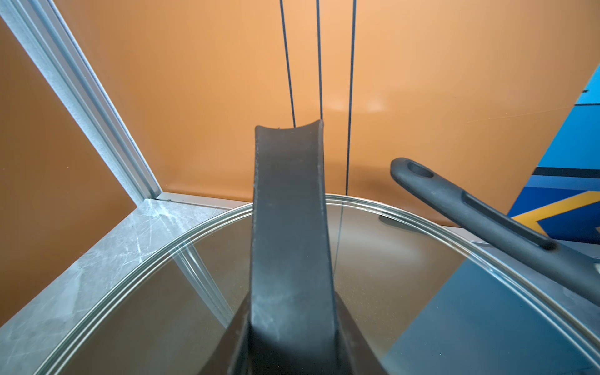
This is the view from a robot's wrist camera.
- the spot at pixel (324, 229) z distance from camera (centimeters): 8.2
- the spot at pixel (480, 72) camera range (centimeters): 20.2
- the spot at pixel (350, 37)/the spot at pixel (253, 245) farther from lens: spot at pixel (350, 37)
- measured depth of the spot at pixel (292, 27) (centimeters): 22.4
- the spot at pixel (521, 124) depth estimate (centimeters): 21.6
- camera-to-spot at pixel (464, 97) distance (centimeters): 21.6
